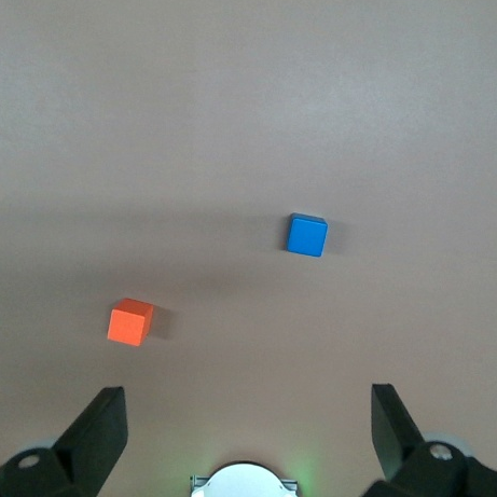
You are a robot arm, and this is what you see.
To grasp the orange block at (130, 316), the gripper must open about 5.8 centimetres.
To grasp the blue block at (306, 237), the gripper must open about 5.0 centimetres.
